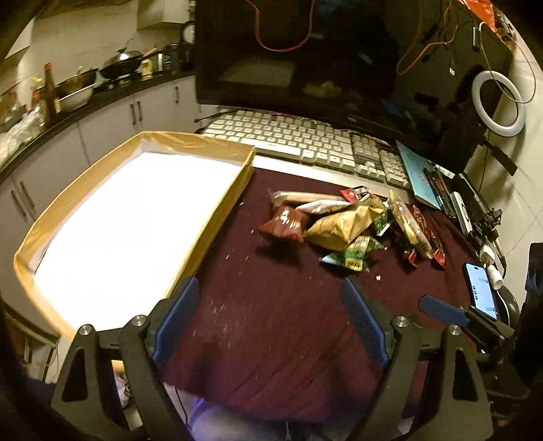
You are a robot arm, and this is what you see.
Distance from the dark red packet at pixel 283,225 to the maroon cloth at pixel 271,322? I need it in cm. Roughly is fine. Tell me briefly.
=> Straight line: 9 cm.
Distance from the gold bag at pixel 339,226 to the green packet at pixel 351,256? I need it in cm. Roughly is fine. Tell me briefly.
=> Straight line: 3 cm.
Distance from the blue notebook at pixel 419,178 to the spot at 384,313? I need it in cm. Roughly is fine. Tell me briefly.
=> Straight line: 38 cm.
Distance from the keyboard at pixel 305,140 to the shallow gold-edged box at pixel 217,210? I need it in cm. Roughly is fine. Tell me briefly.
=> Straight line: 24 cm.
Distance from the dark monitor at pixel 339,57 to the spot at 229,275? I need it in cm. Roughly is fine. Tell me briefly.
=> Straight line: 41 cm.
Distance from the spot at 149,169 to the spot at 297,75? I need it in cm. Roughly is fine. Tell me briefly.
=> Straight line: 33 cm.
